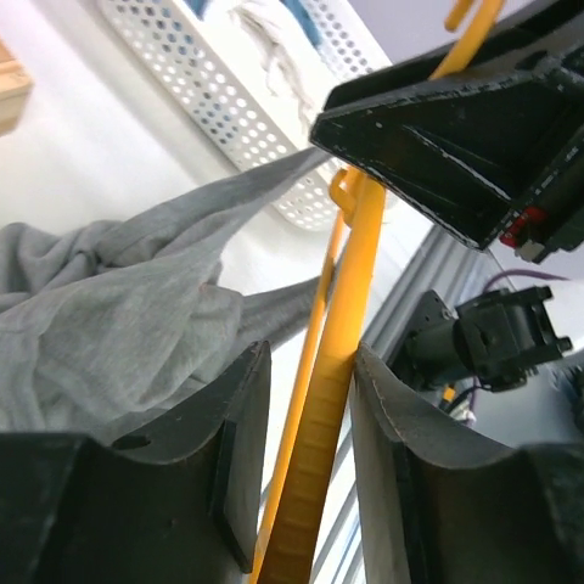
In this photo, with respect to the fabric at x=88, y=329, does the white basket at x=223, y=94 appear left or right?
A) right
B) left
A) right
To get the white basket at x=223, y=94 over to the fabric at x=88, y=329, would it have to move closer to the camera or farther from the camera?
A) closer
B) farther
A) closer
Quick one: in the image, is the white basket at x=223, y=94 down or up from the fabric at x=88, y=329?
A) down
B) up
B) up
